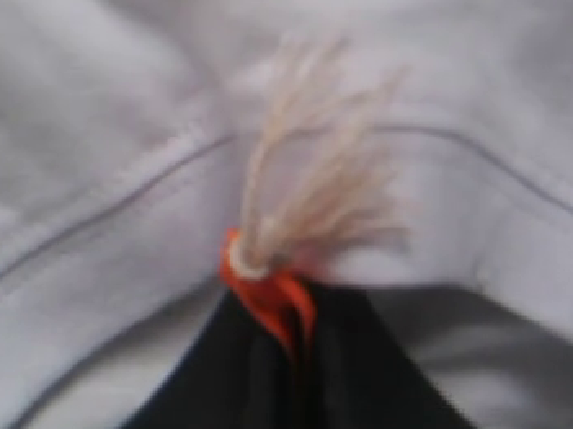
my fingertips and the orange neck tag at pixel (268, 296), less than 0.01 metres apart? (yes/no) no
